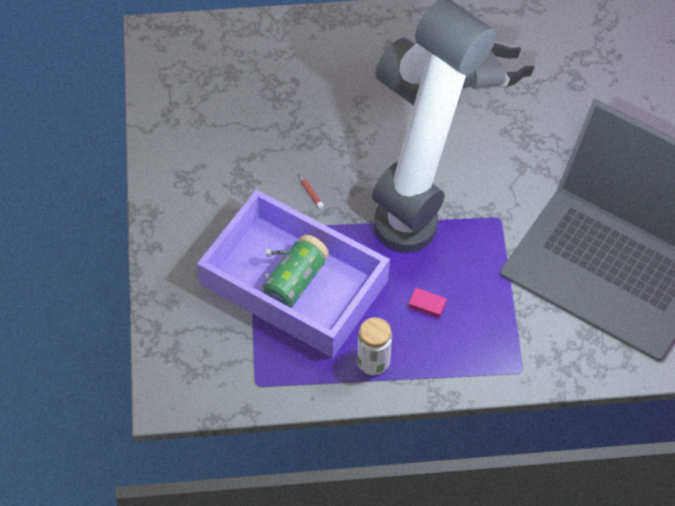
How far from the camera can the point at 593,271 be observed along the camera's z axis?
9.488 ft

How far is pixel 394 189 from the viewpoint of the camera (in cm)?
283.2

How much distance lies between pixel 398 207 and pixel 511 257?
0.830ft

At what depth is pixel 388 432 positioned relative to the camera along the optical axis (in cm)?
355.6

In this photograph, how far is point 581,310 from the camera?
9.338 ft

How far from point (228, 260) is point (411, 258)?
35.4 centimetres

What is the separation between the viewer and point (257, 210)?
2.940 m

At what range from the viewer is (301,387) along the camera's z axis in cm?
276.9

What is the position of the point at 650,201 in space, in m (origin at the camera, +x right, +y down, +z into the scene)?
(0.602, -0.100, 2.902)

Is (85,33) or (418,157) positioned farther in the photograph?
(85,33)

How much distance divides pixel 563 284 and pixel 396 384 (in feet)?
1.260

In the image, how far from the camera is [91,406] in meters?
3.587

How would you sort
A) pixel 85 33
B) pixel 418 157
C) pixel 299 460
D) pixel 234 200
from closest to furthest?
pixel 418 157, pixel 234 200, pixel 299 460, pixel 85 33

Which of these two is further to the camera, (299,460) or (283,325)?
(299,460)

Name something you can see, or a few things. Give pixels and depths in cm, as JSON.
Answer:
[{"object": "laptop", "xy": [609, 234], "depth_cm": 294.1}]

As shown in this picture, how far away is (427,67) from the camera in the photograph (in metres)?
2.625

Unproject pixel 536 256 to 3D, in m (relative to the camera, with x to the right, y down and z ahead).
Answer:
(0.383, 0.007, 2.911)

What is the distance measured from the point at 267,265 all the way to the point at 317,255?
0.118 m
